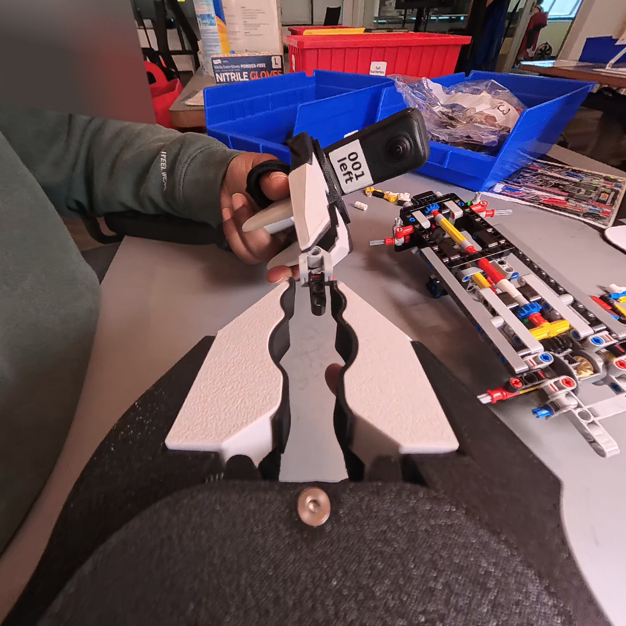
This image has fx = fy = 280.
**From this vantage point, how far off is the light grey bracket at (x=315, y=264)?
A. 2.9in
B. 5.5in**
B. 5.5in

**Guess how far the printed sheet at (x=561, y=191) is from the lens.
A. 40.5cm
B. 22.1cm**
A. 40.5cm

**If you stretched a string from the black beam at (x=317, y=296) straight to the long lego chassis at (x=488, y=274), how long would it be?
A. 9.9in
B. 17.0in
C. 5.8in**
C. 5.8in

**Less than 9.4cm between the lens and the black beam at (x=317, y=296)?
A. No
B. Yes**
A. No

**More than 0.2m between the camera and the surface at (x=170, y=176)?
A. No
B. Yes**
B. Yes

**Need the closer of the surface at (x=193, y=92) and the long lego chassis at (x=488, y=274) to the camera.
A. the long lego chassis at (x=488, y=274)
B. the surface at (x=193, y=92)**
A. the long lego chassis at (x=488, y=274)

